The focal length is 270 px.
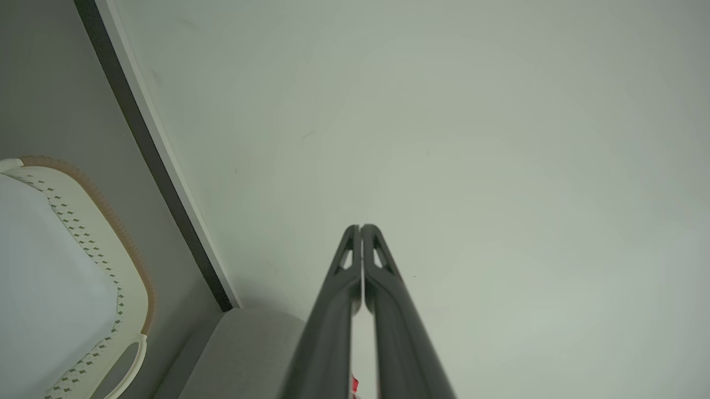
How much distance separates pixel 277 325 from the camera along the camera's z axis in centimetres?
66.2

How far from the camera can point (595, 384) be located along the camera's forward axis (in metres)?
1.007

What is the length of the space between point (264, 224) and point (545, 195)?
0.654 m

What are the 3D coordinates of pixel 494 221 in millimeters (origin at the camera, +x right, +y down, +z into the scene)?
(328, 25, 635)

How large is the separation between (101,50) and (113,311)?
1.530 feet

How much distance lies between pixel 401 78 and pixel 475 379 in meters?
1.107

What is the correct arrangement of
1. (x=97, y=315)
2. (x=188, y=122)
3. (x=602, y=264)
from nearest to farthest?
(x=97, y=315)
(x=188, y=122)
(x=602, y=264)

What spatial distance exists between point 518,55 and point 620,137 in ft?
0.904

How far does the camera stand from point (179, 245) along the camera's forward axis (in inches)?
26.99

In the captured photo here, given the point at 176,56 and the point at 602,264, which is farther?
the point at 602,264

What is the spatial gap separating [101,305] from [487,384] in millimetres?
1235

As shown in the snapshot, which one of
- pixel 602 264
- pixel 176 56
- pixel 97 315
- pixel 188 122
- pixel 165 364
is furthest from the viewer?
pixel 602 264

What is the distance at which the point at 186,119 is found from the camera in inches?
21.22

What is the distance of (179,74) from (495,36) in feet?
1.851

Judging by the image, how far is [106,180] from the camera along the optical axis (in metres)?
0.498

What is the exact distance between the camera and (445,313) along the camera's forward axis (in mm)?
820

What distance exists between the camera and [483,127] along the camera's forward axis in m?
0.521

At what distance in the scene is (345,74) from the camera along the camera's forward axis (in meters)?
0.484

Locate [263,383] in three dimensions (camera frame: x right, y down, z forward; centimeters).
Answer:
(-18.7, 35.2, 54.1)

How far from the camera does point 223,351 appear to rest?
1.970 ft

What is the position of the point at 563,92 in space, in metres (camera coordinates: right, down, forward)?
(0.377, -0.217, 0.476)

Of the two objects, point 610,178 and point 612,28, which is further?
point 610,178

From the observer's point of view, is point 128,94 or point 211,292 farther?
point 211,292
